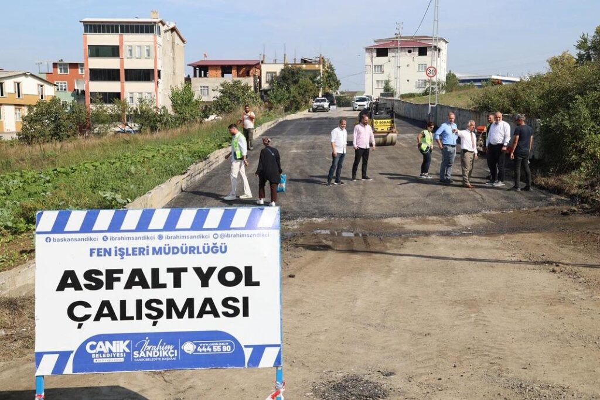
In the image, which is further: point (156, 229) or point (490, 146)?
point (490, 146)

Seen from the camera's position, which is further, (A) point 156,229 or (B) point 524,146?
(B) point 524,146

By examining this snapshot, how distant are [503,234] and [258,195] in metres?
6.00

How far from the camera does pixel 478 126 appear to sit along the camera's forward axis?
81.5 feet

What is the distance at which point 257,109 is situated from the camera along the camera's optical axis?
53469 millimetres

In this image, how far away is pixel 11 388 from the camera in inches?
239

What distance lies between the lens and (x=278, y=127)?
40.0m

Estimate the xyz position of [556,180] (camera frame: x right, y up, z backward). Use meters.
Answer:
(6.93, 0.54, -16.50)

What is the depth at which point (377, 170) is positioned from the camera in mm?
20062

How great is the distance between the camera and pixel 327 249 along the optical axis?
37.9 feet

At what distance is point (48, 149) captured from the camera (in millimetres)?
32875

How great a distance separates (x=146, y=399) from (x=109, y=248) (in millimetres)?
1959

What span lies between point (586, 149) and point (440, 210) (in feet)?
15.4

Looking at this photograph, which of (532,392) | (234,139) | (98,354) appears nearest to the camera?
(98,354)

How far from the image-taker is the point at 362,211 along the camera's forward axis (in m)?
14.8

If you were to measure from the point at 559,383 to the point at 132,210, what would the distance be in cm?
427

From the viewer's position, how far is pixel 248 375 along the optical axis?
626 centimetres

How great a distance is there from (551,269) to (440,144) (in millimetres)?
8050

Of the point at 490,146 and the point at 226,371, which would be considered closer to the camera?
the point at 226,371

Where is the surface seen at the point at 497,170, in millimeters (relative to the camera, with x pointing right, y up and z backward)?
(5560, 840, -17203)

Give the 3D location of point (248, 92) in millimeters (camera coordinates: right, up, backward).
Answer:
(-6022, 12595, -71875)

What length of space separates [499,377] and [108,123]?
6083 centimetres

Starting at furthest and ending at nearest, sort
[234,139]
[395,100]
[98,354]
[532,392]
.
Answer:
[395,100]
[234,139]
[532,392]
[98,354]
